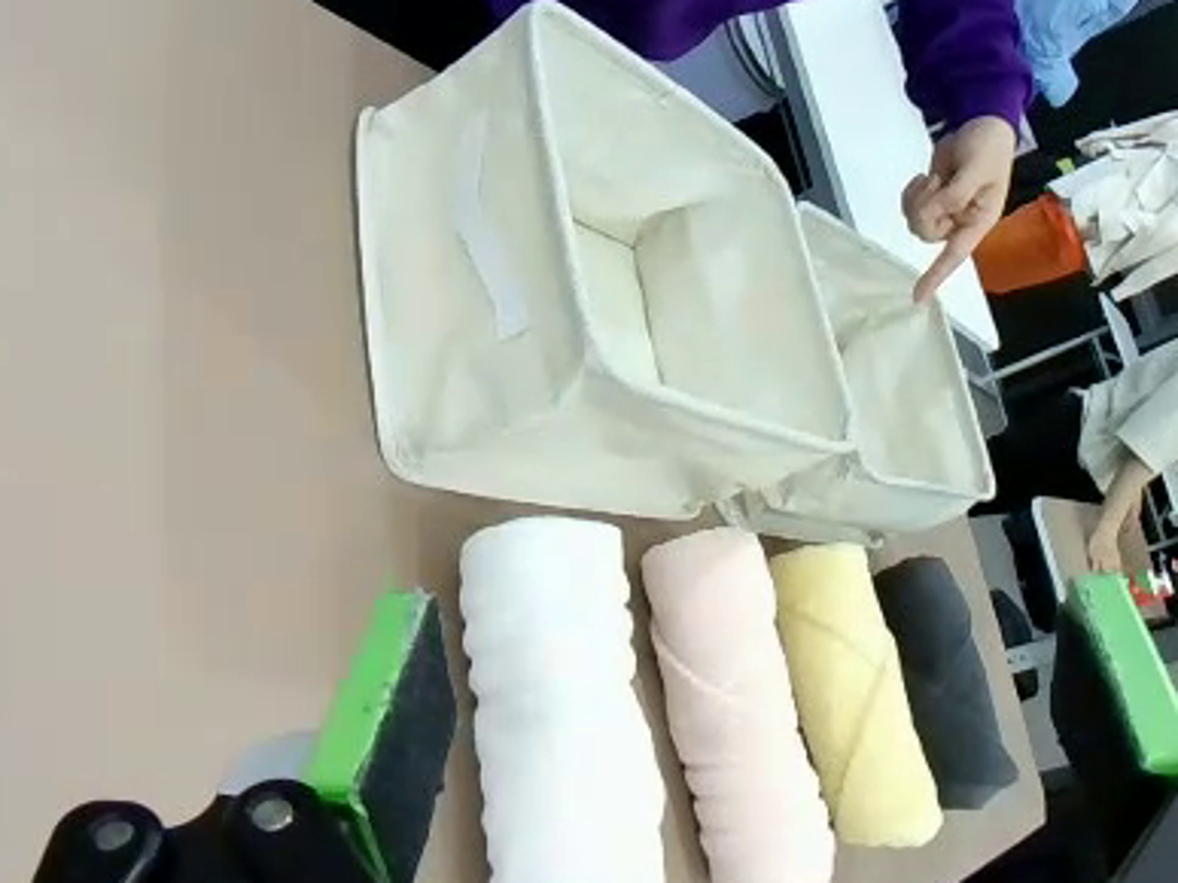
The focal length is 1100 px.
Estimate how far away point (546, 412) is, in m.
0.493
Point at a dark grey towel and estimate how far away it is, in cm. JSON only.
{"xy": [926, 610], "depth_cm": 88.8}
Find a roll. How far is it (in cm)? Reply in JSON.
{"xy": [729, 698], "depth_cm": 59.1}
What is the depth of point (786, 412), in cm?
71.9
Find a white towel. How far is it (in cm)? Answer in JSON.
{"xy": [573, 790], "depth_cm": 43.6}
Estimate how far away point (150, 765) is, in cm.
33.7
